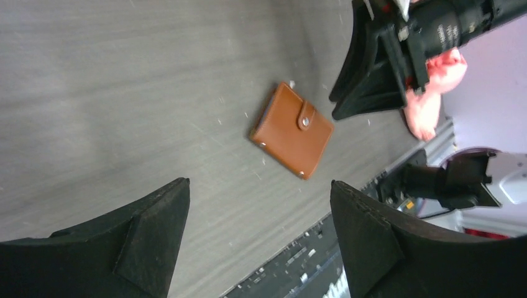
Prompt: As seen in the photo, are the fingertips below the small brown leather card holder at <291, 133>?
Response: Yes

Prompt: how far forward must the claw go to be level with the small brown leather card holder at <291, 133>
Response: About 14.0 centimeters

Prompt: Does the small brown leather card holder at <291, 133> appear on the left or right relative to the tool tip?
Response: Right

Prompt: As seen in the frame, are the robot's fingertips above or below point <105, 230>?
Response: Above

